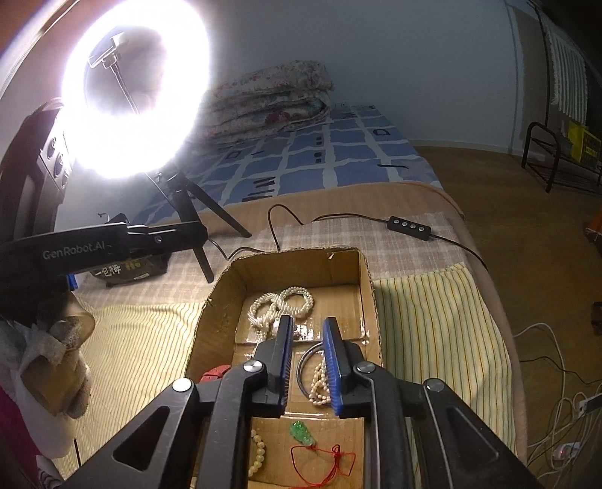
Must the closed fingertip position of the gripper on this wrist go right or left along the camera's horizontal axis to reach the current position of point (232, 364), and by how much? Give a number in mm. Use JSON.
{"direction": "left", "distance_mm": 84}

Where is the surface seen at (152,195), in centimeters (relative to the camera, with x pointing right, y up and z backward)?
(-65.3, 29.1, -83.0)

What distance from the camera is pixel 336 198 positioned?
17.36 inches

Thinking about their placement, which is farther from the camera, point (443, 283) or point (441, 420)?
point (443, 283)

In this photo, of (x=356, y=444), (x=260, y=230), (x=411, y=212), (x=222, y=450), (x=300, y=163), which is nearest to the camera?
(x=222, y=450)

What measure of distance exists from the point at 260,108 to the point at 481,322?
1.049 metres

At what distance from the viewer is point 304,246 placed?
364mm

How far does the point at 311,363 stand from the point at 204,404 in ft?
0.604

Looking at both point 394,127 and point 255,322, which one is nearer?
point 255,322

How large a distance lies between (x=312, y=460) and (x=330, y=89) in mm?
1105

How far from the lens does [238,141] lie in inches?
37.60

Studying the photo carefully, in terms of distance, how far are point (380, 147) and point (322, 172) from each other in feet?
0.789

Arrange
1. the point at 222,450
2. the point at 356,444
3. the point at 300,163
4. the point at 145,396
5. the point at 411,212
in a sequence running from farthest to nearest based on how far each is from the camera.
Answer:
the point at 300,163 > the point at 411,212 > the point at 145,396 > the point at 356,444 > the point at 222,450

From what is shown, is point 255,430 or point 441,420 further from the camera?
point 255,430

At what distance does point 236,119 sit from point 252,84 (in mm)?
188

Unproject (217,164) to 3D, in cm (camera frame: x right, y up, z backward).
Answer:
(-33.3, 37.8, -80.8)

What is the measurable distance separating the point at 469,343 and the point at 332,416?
0.541ft

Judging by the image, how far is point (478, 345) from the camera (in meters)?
0.188

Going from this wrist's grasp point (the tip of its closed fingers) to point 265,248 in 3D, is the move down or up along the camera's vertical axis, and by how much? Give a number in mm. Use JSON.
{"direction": "up", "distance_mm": 58}

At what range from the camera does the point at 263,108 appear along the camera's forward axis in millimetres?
843

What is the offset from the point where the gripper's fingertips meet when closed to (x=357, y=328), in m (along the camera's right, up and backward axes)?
(0.060, -0.038, -0.115)

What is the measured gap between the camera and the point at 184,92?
18.8 centimetres

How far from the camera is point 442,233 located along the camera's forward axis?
0.312m

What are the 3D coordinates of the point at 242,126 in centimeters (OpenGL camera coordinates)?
(-27.1, 61.0, -89.6)

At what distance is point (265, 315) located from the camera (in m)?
0.279

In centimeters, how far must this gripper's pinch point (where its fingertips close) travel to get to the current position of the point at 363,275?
13.3

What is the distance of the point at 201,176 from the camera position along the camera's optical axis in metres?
0.762
